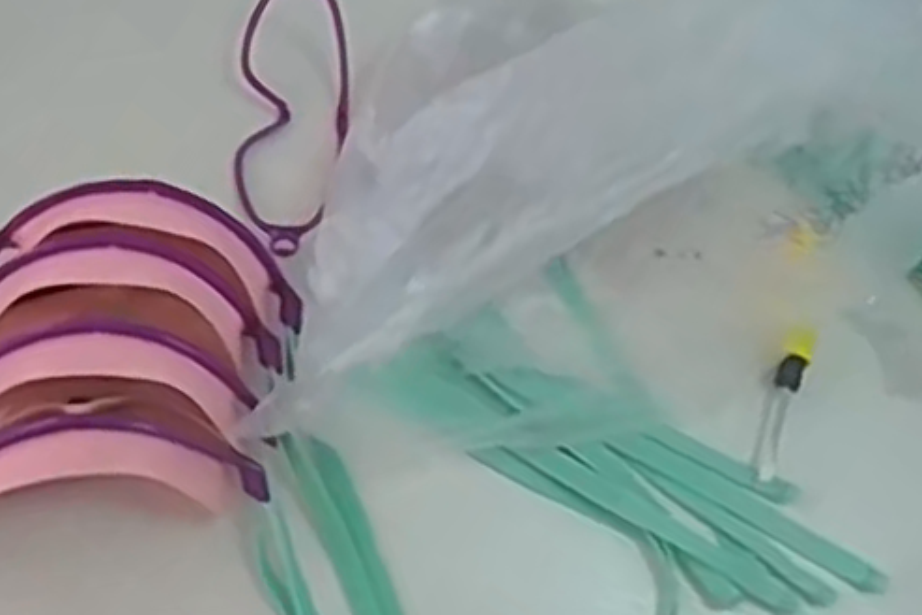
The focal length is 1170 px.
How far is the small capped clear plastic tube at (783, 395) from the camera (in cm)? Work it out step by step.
Edge pixels: (805, 326), (757, 480)
Real span: about 7.7 cm
Apparent span = sqrt((805 - 757)^2 + (480 - 326)^2) = 161 px
Depth = focal length * real span / apparent span = 1170 * 7.7 / 161 = 56.0 cm
